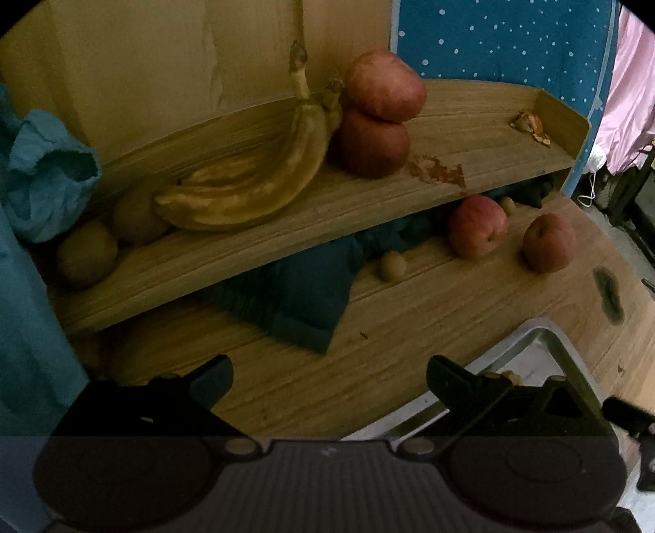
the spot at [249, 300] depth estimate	237 mm
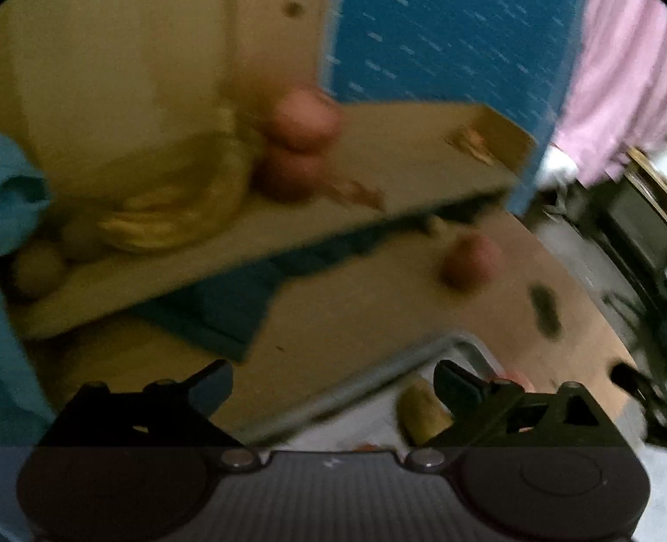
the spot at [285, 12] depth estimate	229 mm
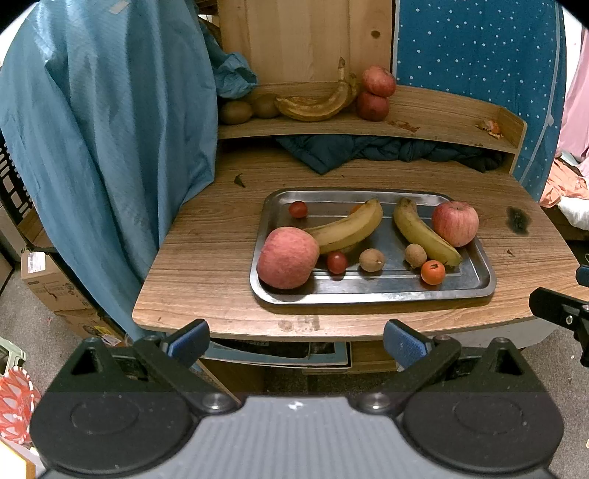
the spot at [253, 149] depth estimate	544 mm
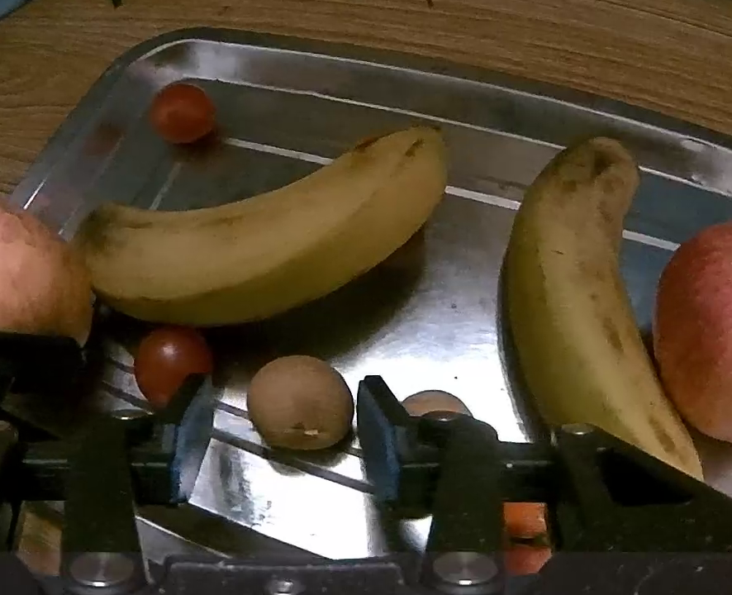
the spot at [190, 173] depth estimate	233 mm
